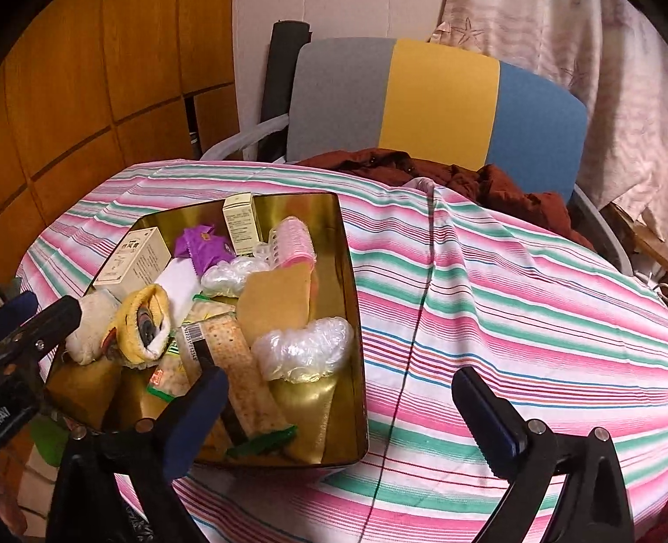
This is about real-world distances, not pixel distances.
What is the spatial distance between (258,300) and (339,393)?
96 millimetres

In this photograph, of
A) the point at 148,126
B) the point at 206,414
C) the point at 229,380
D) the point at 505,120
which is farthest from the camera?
the point at 148,126

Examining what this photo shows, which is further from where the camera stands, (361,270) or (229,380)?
(361,270)

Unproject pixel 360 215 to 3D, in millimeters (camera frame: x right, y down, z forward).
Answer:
(37, -79, 374)

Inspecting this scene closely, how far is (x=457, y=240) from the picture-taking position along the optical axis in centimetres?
31.0

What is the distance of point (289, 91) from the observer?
3.113 ft

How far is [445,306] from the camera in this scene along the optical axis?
0.252 meters

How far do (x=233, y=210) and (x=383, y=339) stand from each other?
0.189 metres

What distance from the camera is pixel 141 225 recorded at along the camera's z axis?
29.4 cm

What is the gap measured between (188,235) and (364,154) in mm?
510

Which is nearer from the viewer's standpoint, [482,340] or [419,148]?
[482,340]

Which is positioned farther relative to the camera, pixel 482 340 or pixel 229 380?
pixel 482 340

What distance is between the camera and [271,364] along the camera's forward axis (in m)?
0.169

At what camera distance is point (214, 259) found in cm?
24.6

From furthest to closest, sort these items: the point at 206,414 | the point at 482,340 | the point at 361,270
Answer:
the point at 361,270 → the point at 482,340 → the point at 206,414

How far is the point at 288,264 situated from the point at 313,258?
2.5 cm

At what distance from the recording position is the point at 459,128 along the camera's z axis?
742 mm

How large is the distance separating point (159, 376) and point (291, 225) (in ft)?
0.638

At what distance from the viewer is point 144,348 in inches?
6.36

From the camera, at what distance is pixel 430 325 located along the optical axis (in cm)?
23.5

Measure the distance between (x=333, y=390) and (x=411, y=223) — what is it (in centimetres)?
25.3

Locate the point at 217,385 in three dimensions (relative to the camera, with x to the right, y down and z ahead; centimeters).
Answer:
(-4.5, 4.3, 9.0)

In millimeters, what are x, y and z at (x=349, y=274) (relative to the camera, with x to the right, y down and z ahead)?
(12, 2, 215)
